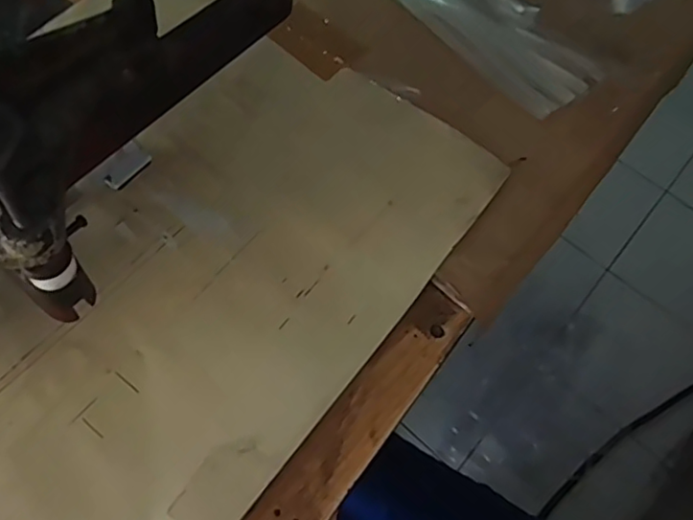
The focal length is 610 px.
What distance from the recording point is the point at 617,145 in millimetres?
439

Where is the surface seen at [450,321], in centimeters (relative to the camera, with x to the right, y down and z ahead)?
(5.9, 3.5, 37.3)

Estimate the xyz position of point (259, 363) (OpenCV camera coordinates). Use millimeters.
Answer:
(-48, 56, 334)

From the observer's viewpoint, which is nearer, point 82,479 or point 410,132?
point 82,479

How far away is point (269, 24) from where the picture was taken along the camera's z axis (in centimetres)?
38.6

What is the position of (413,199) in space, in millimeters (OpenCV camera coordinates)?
(41, -39, 390)

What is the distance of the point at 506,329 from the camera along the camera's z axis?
1298 mm

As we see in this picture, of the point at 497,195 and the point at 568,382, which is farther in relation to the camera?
the point at 568,382

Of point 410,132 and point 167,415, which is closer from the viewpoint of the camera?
point 167,415

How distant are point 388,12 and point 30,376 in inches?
14.16

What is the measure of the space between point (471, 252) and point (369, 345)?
0.087m

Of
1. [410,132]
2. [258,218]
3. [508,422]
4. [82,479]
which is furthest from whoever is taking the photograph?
[508,422]

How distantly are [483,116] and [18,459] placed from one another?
35.1cm

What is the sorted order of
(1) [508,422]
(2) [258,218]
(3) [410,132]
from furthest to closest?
(1) [508,422] > (3) [410,132] > (2) [258,218]

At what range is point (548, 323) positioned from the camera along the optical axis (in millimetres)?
1325

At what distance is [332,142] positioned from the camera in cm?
40.9

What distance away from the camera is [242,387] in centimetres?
32.8

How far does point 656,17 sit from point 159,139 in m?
0.346

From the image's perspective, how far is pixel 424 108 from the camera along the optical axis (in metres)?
0.426

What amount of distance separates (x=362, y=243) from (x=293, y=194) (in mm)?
54

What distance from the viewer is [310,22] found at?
44.8 cm

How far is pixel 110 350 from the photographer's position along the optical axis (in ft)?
1.061

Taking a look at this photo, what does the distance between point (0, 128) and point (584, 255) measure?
1.385 m
